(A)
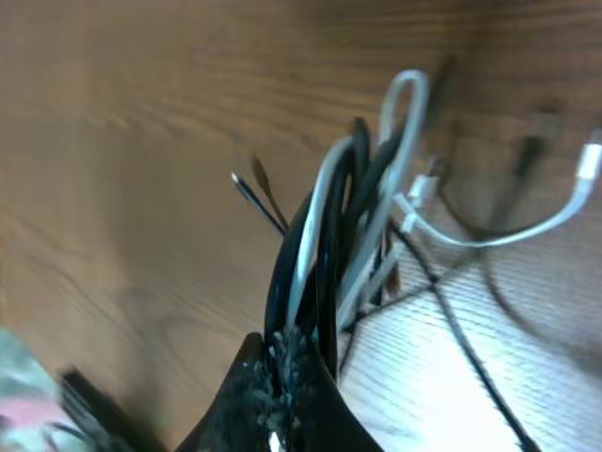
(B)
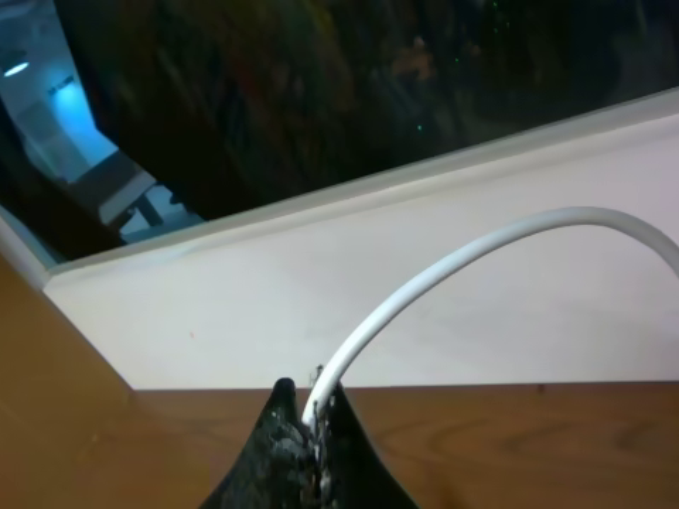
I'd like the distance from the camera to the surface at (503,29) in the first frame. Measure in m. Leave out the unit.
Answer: 0.226
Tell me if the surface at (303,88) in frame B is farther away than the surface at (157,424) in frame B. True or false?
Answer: False
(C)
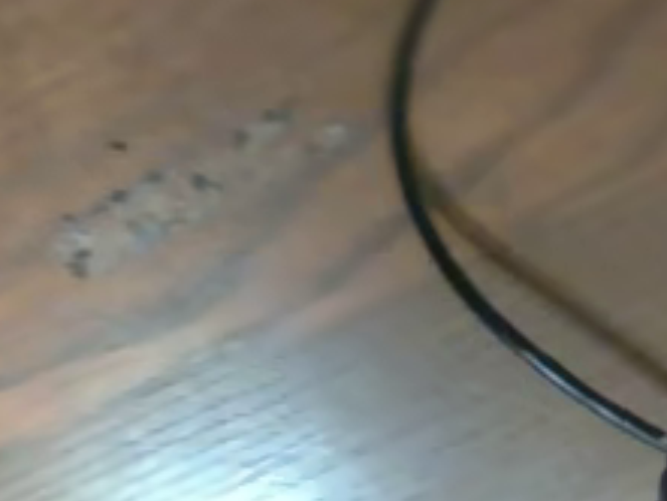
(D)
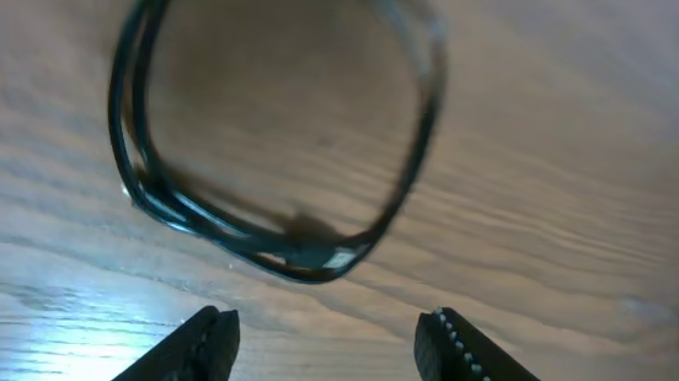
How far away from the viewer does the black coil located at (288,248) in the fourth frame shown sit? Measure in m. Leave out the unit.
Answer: 0.192
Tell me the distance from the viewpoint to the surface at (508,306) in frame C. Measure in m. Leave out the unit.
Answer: 0.263
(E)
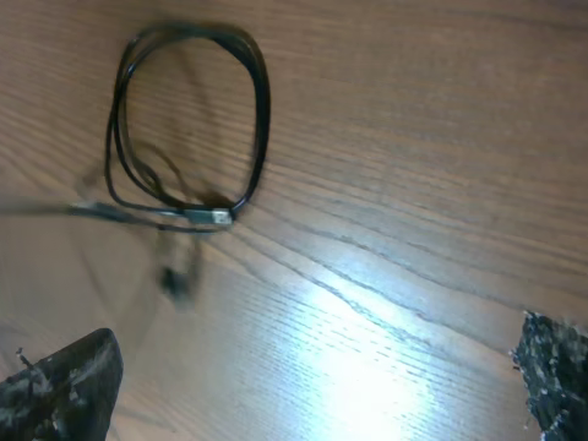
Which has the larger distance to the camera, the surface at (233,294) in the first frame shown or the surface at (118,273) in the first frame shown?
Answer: surface at (118,273) in the first frame shown
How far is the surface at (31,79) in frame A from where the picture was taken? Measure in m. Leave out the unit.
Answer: 0.605
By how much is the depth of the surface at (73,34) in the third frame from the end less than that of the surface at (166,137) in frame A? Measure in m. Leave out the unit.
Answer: 0.165
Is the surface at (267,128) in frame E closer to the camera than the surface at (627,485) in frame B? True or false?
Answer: True
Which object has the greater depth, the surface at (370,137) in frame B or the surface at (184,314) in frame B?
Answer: surface at (184,314) in frame B
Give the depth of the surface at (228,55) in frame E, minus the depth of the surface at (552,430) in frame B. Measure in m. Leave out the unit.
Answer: -0.374
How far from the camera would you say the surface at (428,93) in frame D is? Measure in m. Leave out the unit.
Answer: 0.215
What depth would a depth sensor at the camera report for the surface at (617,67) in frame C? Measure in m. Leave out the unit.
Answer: 0.252
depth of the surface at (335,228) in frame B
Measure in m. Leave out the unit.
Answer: 0.656
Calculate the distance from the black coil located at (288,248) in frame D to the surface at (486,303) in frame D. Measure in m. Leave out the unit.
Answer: 0.141
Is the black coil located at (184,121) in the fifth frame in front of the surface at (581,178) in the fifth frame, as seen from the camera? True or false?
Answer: False
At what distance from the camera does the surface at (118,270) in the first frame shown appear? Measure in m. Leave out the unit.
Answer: 0.498
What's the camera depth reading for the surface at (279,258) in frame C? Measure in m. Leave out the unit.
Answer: 0.259
